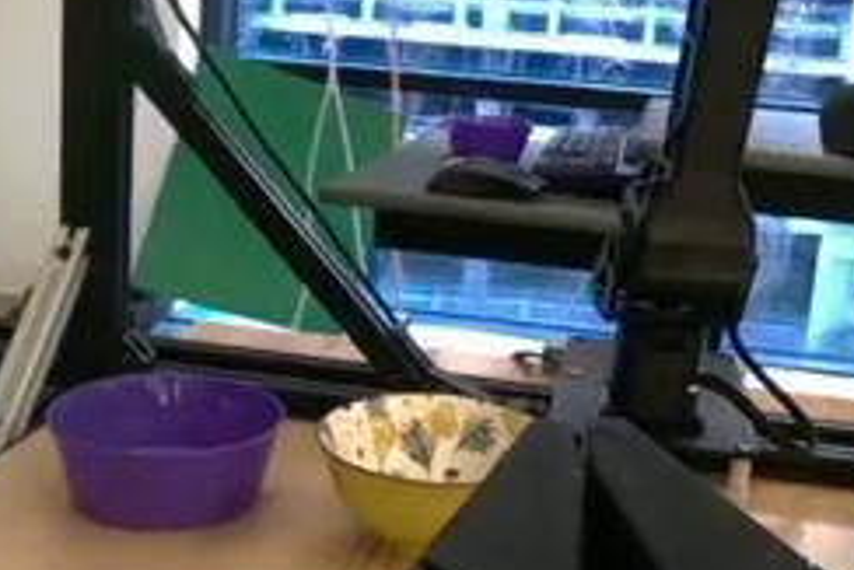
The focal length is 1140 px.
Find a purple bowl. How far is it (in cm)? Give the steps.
Pixel: (159, 494)
Endpoints: (61, 452), (271, 452)
Size in the image = 271 - 61 = 210 px
Actual size ≈ 10.3 cm
Depth = focal length · actual size / size in the image = 1140 · 10.3 / 210 = 55.9 cm
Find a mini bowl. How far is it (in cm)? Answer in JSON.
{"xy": [414, 445], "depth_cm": 62.1}
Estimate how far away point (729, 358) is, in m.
0.770
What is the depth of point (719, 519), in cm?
8.0
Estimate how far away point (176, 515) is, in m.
0.562
